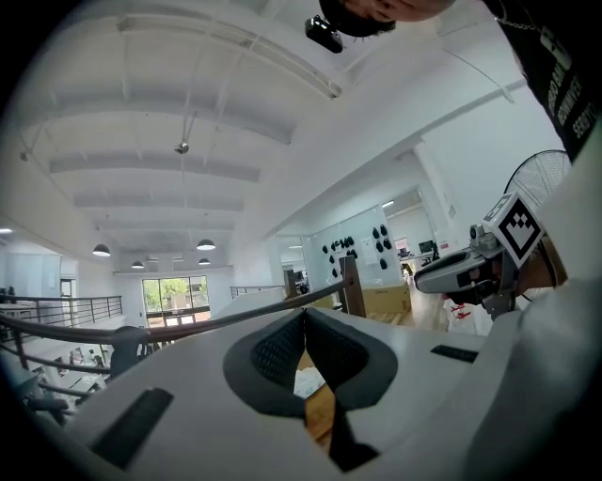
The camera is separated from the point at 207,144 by 2.12 m.
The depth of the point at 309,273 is 4.36 m.
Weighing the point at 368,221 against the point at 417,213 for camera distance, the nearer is the point at 368,221.
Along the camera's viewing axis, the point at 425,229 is 4.79 m out.
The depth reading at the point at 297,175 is 2.20 m.
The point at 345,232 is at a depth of 3.78 m.
